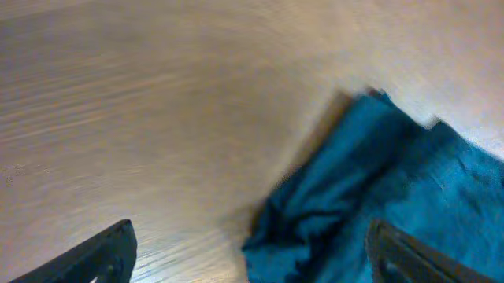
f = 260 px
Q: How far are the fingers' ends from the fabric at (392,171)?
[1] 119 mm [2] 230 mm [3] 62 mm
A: [2]
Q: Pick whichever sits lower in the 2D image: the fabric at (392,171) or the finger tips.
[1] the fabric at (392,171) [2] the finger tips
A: [2]
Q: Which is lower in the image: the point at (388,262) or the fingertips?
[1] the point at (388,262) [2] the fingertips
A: [1]
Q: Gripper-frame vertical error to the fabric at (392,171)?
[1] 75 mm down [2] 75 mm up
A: [1]
